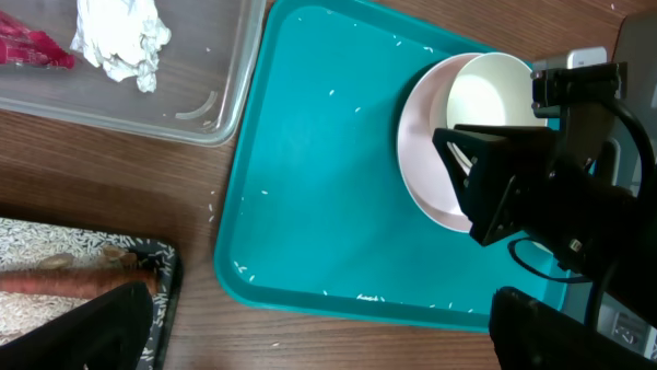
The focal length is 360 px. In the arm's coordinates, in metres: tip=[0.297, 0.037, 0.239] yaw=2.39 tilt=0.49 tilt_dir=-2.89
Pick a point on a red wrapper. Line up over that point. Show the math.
Red wrapper: pixel (7, 43)
Going straight down, the gripper lands at: (249, 196)
Offset right in the picture ≈ -0.171 m
Offset up in the picture ≈ 0.115 m
Picture right, in the arm's axes = (cos(yaw), sin(yaw)) = (cos(2.39), sin(2.39)) = (-0.731, 0.683)
Picture up, in the arm's axes = (-sin(yaw), cos(yaw)) = (-0.683, -0.731)
Move = offset right × picture right + offset up × picture up = -0.171 × (-0.731, 0.683) + 0.115 × (-0.683, -0.731) = (0.046, -0.201) m
Goal = tip + move = (0.297, 0.037) + (0.046, -0.201) = (0.343, -0.164) m
Length of the move = √(0.046² + (-0.201)²) = 0.206 m
Lined up before the move (within 0.02 m)? 0.206 ≥ 0.02, so no
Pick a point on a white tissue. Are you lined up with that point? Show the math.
White tissue: pixel (122, 34)
Going straight down, the gripper lands at: (249, 196)
Offset right in the picture ≈ -0.094 m
Offset up in the picture ≈ 0.126 m
Picture right, in the arm's axes = (cos(yaw), sin(yaw)) = (cos(2.39), sin(2.39)) = (-0.731, 0.683)
Picture up, in the arm's axes = (-sin(yaw), cos(yaw)) = (-0.683, -0.731)
Move = offset right × picture right + offset up × picture up = -0.094 × (-0.731, 0.683) + 0.126 × (-0.683, -0.731) = (-0.017, -0.156) m
Goal = tip + move = (0.297, 0.037) + (-0.017, -0.156) = (0.280, -0.119) m
Length of the move = √((-0.017)² + (-0.156)²) = 0.157 m
Lined up (within 0.02 m)? 0.157 ≥ 0.02, so no
